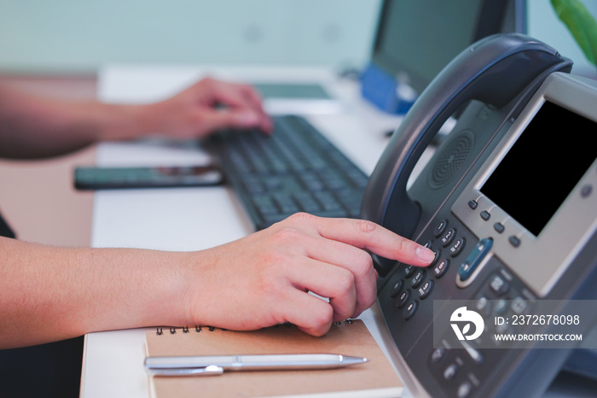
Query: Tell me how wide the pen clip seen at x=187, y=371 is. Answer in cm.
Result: Just about 0.5 centimetres.
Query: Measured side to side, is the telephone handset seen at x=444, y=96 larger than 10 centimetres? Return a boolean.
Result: false
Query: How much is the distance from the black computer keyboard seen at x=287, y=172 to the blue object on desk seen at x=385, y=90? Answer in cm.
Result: That's roughly 33.5 centimetres.
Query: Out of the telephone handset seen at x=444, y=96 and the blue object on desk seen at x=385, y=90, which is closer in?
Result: The telephone handset.
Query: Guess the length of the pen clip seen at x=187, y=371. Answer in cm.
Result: around 4.8 centimetres
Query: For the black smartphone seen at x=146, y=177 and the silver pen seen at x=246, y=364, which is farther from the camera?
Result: The black smartphone.
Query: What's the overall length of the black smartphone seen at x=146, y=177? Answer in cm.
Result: Looks like 14.3 centimetres.
